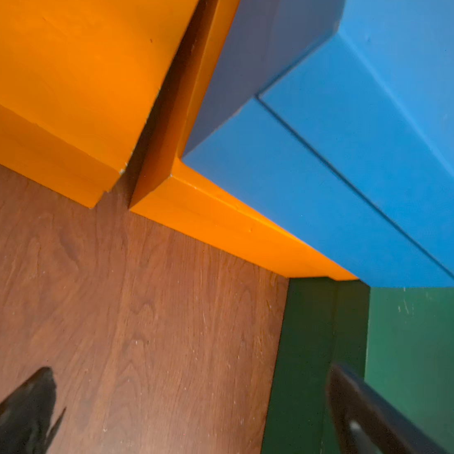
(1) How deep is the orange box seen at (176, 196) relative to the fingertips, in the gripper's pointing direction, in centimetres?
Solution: 15.5 centimetres forward.
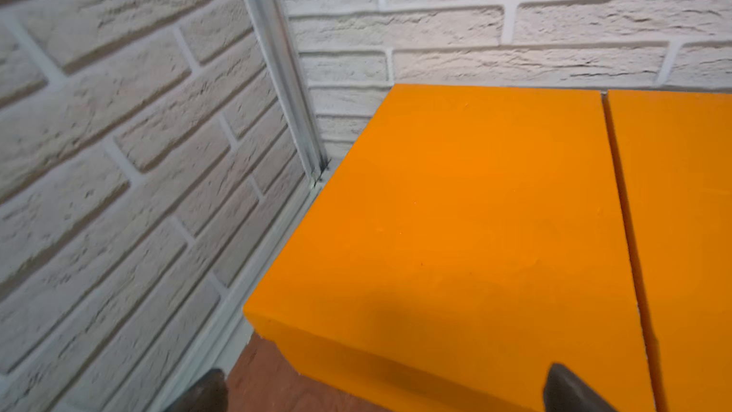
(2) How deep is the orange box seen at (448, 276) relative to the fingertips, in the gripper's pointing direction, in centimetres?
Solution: 10.9 centimetres forward.
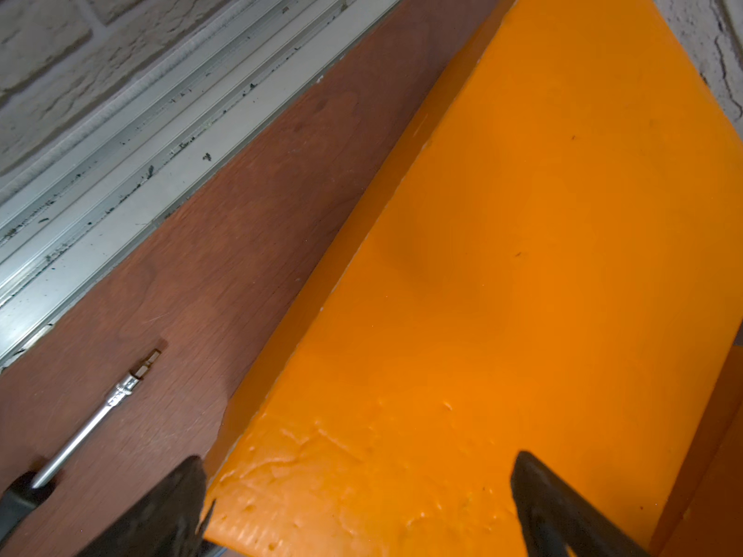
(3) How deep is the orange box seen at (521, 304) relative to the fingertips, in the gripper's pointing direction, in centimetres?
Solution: 7.2 centimetres forward.
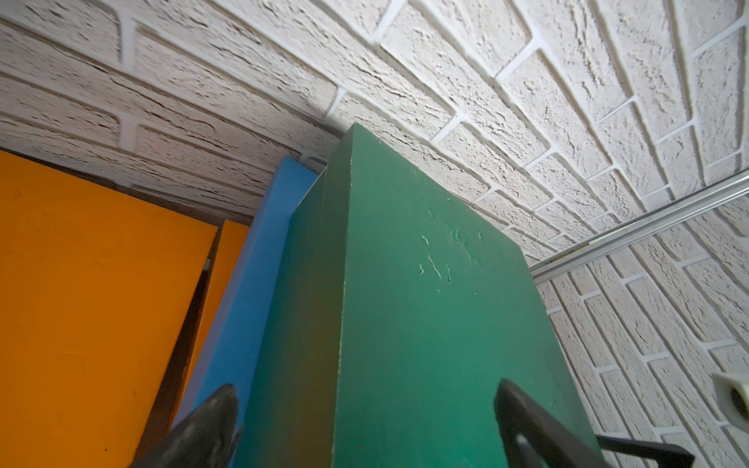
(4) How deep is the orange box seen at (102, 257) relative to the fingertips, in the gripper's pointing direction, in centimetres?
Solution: 17.0 centimetres forward.
